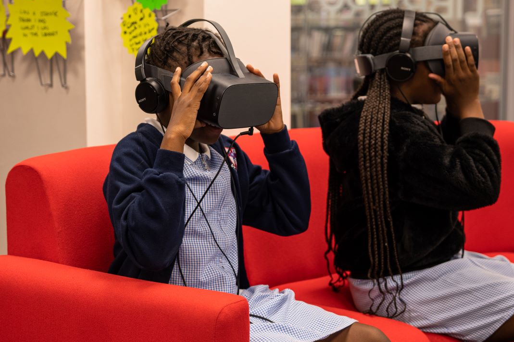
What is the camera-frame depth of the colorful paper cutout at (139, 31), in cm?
197.5
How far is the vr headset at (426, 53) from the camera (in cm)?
156.5
